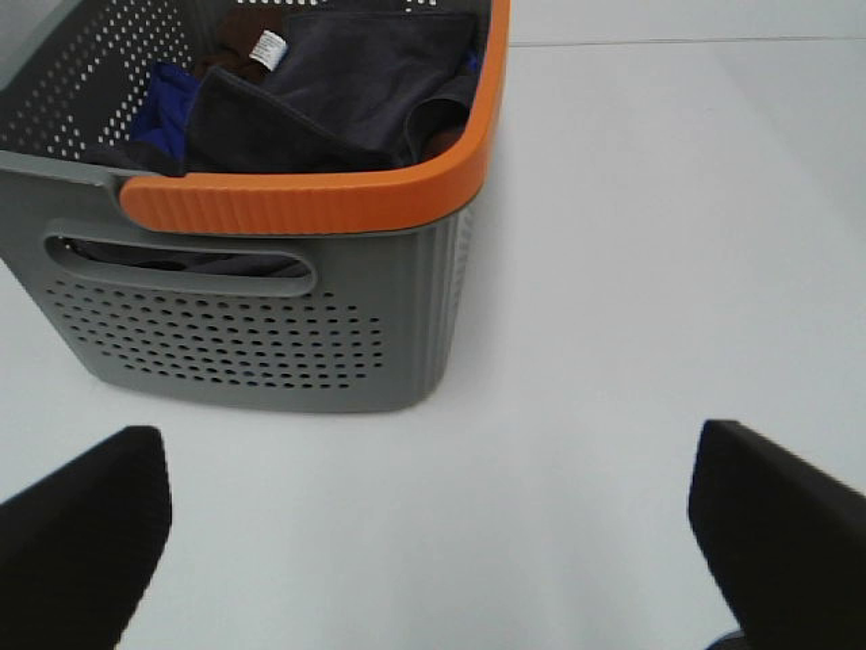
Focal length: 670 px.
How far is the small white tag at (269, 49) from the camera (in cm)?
54.4
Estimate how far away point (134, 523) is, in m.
0.107
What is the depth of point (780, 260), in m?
0.501
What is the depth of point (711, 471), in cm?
11.4
